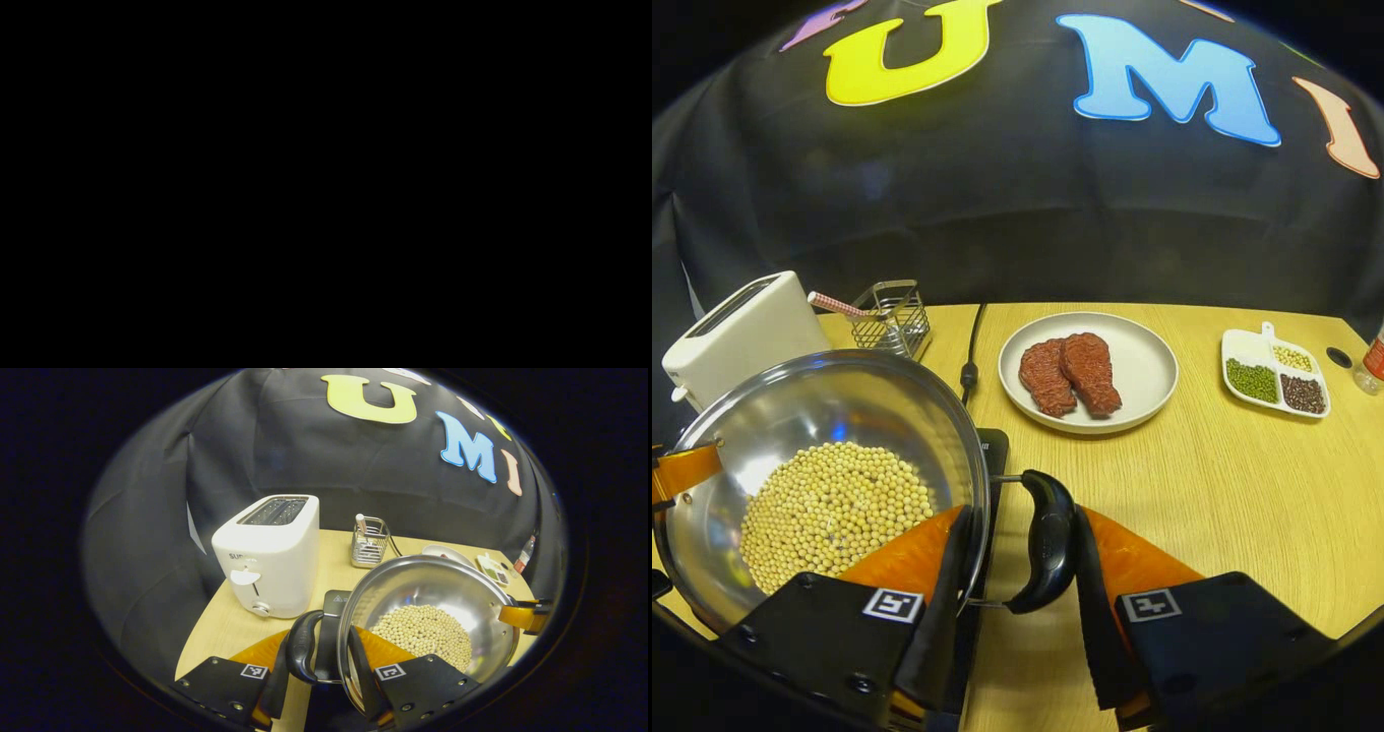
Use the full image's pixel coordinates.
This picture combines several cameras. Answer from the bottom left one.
Pixel [221, 563] vs the black induction cooktop at pixel [334, 601]: is the first one farther from the camera?
=> no
What's the distance from my viewpoint to the shiny steel pot at pixel [445, 591] in centimeters? Roughly is fine.
=> roughly 22 centimetres
How far from the camera would you say pixel [411, 603] is in centimeters? Roughly is fine.
=> roughly 23 centimetres
How far from the camera would you say pixel [435, 552] is in centimeters? Roughly is fine.
=> roughly 45 centimetres
